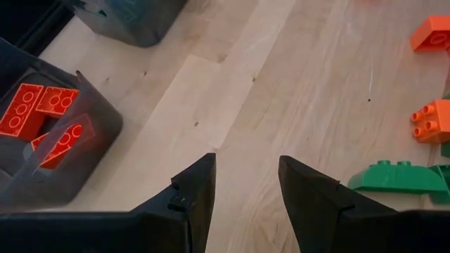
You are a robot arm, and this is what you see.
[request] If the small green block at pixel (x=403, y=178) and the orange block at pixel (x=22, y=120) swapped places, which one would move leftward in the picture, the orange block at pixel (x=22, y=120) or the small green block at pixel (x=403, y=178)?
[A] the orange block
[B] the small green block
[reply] B
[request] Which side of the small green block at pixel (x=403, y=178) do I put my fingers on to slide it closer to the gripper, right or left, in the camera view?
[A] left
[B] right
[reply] B
